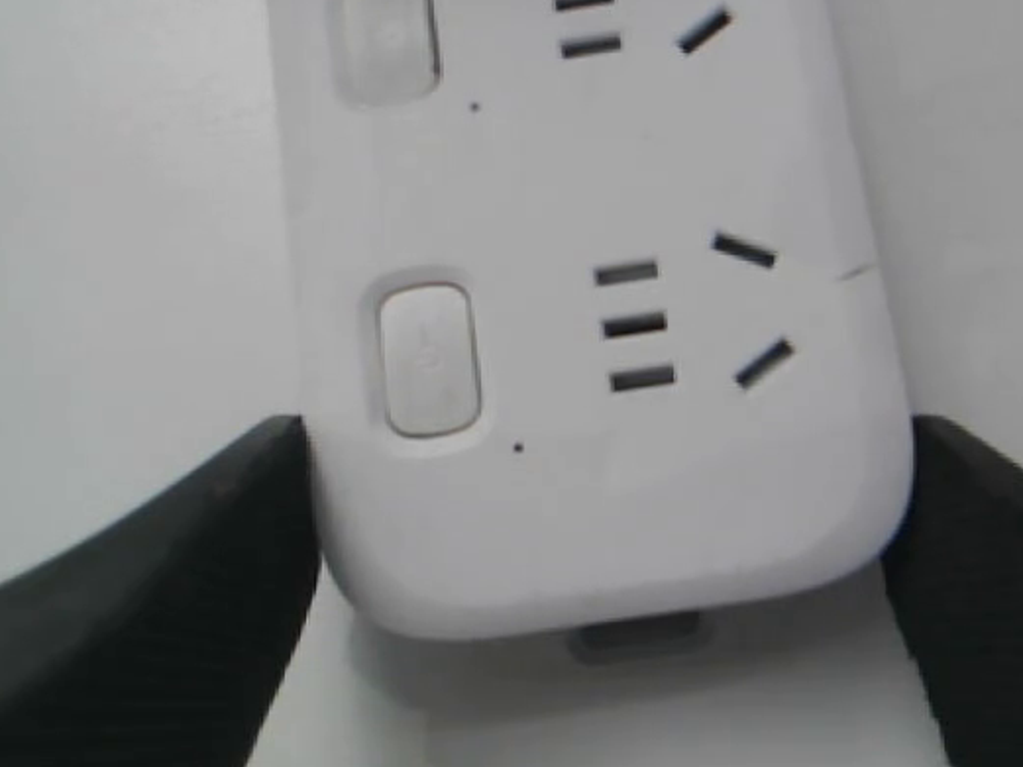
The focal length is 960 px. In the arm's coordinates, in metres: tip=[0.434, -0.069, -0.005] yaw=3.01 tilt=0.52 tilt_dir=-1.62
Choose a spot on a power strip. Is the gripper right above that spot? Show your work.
Power strip: pixel (586, 487)
Where the gripper would land: (614, 525)
Offset right in the picture ≈ -0.003 m
Offset up in the picture ≈ 0.006 m
Picture right, in the arm's axes = (cos(yaw), sin(yaw)) = (cos(3.01), sin(3.01)) = (-0.991, 0.131)
Picture up, in the arm's axes = (-sin(yaw), cos(yaw)) = (-0.131, -0.991)
Move = offset right · picture right + offset up · picture up = -0.003 · (-0.991, 0.131) + 0.006 · (-0.131, -0.991) = (0.002, -0.006) m
Target = tip + move = (0.434, -0.069) + (0.002, -0.006) = (0.436, -0.075) m
Distance to move = √(0.002² + (-0.006)²) = 0.006 m
Lined up (within 0.02 m)? 0.006 < 0.02, so yes
